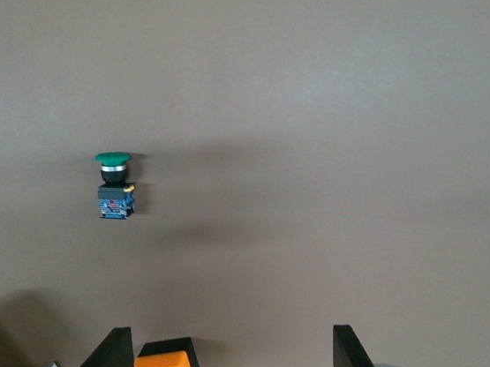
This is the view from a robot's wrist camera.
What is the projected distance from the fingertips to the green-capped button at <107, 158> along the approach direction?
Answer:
Around 246 millimeters
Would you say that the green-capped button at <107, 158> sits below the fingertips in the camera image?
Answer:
No
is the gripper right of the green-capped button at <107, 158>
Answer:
Yes
